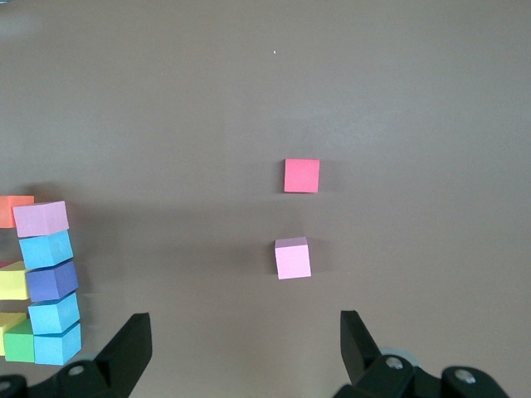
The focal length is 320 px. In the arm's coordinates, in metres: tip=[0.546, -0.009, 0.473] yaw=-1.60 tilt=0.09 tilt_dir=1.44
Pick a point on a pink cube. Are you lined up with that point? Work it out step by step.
Pink cube: pixel (292, 254)
Where the gripper would land: (280, 204)
Error right in the image ≈ 0.023 m
Error up in the image ≈ -0.085 m
Image right, in the arm's axes = (cos(yaw), sin(yaw)) = (cos(-1.60), sin(-1.60)) = (-0.029, -1.000)
Image up, in the arm's axes = (-sin(yaw), cos(yaw)) = (1.000, -0.029)
Move = error right × image right + error up × image up = 0.023 × (-0.029, -1.000) + (-0.085) × (1.000, -0.029) = (-0.086, -0.021) m
Goal = tip + move = (0.546, -0.009) + (-0.086, -0.021) = (0.460, -0.030) m
Length of the move = √((-0.086)² + (-0.021)²) = 0.089 m
Lined up (within 0.02 m)? 0.089 ≥ 0.02, so no
